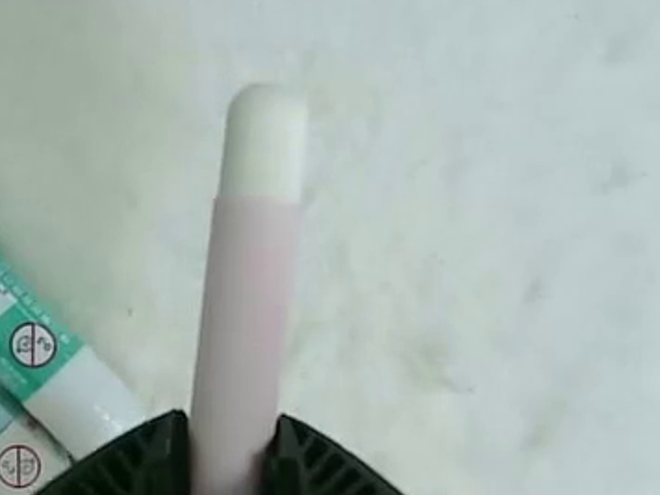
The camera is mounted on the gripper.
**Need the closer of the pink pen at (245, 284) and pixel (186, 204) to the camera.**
pink pen at (245, 284)

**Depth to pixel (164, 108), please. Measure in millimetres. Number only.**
207

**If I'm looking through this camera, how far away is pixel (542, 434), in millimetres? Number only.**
228

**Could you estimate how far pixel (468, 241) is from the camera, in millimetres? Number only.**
219

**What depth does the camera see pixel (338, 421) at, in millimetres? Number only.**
220

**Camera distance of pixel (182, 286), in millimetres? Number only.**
212

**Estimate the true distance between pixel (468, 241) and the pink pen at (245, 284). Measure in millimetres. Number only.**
108

